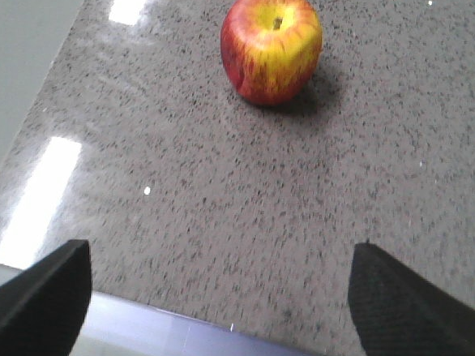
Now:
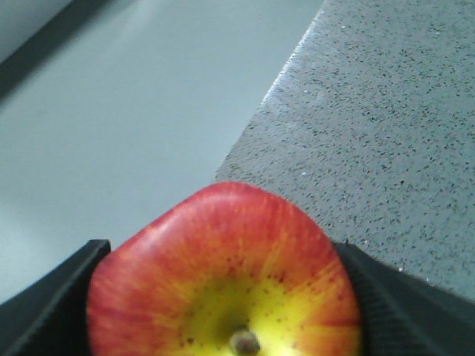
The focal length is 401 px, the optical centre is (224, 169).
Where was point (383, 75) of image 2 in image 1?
[182, 50]
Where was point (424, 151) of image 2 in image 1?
[228, 151]
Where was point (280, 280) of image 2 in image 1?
moved
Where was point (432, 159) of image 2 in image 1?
[237, 160]
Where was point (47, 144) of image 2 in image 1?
out of view
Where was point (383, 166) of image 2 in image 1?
[183, 180]
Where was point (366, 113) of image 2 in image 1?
[163, 109]
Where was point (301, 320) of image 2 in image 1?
moved
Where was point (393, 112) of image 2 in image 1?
[194, 102]
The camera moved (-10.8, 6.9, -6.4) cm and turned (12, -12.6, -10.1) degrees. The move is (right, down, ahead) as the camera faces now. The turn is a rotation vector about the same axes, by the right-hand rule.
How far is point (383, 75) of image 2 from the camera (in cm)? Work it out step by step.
In image 1: (182, 50)
Lens distortion: small
Without the rotation = (182, 50) rotated by (-12, 12.6, 10.1) degrees = (284, 139)
Parallax in x = 284 - 383 = -99 px
Pixels from centre = 284 - 224 = 60 px
Depth = (focal length * move right - pixels from centre * move ahead) / parallax = (401 * (-10.8) - 60 * (-6.4)) / (-99) = (-4330.8 - (-384)) / (-99) = -3946.8 / (-99) = 39.9 cm
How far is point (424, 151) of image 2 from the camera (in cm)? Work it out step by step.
In image 1: (228, 151)
Lens distortion: small
Without the rotation = (228, 151) rotated by (-12, 12.6, 10.1) degrees = (314, 245)
Parallax in x = 314 - 424 = -110 px
Pixels from centre = 314 - 224 = 90 px
Depth = (focal length * move right - pixels from centre * move ahead) / parallax = (401 * (-10.8) - 90 * (-6.4)) / (-110) = (-4330.8 - (-576)) / (-110) = -3754.8 / (-110) = 34.1 cm
